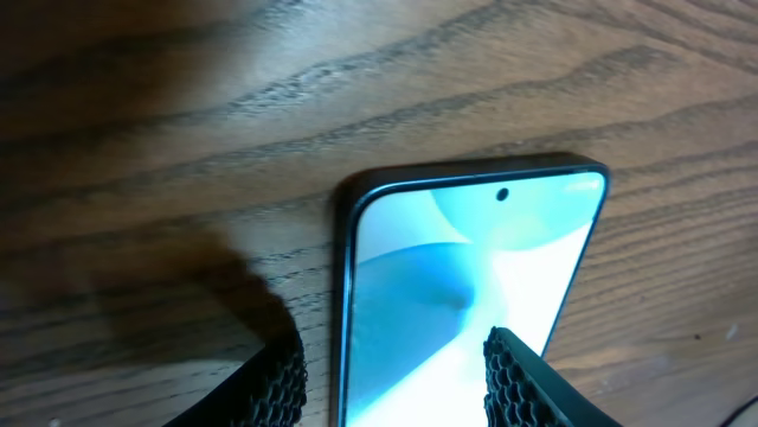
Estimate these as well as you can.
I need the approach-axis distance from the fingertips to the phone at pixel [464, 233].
0.7 cm

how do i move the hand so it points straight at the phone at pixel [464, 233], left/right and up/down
Right by 2.1 cm and up by 2.9 cm

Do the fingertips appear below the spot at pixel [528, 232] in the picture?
Yes

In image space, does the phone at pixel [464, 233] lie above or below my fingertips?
Above

